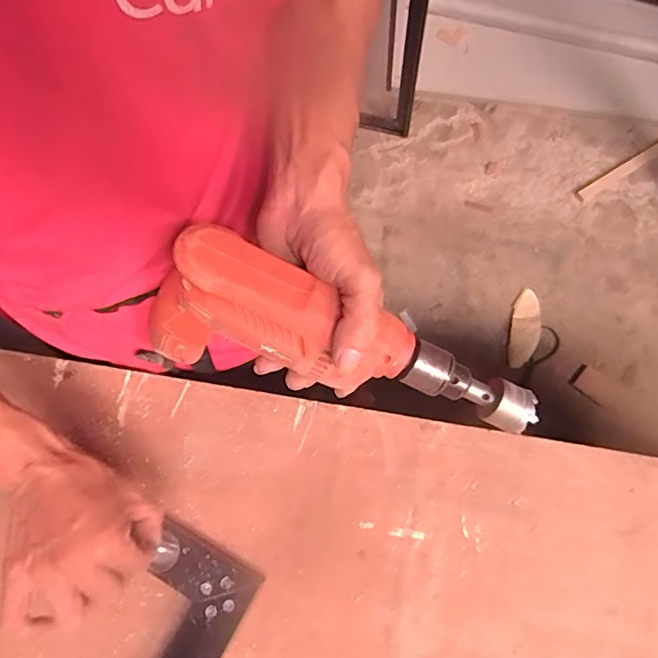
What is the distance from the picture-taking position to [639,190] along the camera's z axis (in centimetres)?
144.7

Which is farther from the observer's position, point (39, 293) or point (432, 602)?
point (432, 602)

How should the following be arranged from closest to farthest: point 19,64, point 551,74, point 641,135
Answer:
1. point 19,64
2. point 641,135
3. point 551,74

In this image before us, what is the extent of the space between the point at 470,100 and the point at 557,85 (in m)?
0.34

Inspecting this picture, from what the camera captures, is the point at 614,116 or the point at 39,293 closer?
the point at 39,293

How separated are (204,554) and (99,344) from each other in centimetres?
22.3

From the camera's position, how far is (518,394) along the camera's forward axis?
355mm

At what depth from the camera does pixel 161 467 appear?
1.677ft

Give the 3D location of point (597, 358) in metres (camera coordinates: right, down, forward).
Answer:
(0.712, 0.081, 1.316)

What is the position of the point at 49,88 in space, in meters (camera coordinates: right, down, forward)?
(-0.122, -0.105, 0.223)

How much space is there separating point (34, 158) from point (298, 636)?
1.453ft

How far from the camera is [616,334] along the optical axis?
1.32 meters

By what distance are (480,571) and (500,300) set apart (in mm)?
1026

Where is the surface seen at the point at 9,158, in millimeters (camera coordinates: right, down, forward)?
(-159, -85, 254)

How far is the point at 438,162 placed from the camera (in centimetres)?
148.4

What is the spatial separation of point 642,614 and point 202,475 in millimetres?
432

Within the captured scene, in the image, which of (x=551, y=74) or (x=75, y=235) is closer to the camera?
(x=75, y=235)

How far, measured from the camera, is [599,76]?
1603 mm

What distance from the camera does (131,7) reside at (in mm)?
210

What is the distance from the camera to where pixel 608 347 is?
1318 millimetres

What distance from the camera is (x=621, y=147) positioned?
1.47 m

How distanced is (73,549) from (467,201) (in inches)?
54.56

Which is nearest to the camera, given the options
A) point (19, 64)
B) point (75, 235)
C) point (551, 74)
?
point (19, 64)
